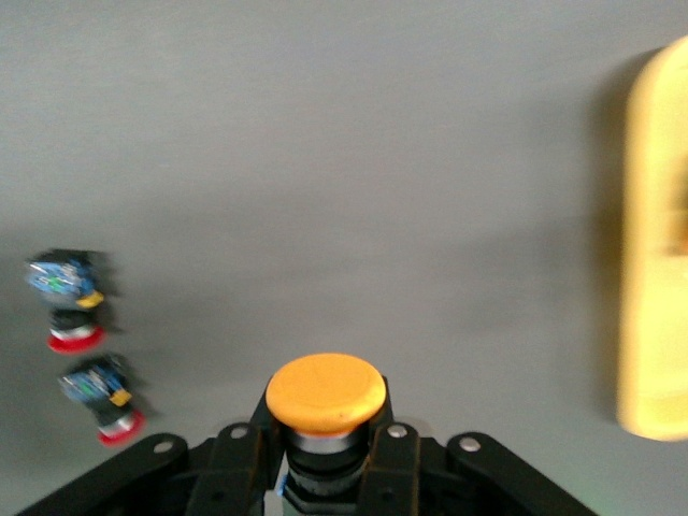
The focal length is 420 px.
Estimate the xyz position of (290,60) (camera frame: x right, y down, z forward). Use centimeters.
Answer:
(-3.7, -13.2, 27.4)

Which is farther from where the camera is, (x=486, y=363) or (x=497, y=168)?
(x=486, y=363)

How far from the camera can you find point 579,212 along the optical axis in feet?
1.03

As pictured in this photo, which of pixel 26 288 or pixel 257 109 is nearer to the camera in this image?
pixel 257 109

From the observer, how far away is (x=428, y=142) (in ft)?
0.97

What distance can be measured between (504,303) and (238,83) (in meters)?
0.27

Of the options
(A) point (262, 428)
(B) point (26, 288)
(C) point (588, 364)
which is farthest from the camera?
(C) point (588, 364)

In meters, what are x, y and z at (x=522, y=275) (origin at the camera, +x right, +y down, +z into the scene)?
(0.143, 0.013, 0.337)

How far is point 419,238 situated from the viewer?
0.33 m

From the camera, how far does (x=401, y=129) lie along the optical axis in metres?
0.29

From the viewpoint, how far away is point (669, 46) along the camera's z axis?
26.7 cm

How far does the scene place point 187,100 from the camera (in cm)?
28.5

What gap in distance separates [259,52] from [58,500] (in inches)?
10.34

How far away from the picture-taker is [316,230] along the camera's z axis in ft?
1.06

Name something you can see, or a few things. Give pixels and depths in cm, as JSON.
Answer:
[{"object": "yellow-capped button", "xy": [326, 391], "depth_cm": 12.9}]

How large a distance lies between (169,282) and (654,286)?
15.63 inches

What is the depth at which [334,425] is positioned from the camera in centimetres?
11.9

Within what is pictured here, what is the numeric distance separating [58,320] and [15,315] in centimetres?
6.8
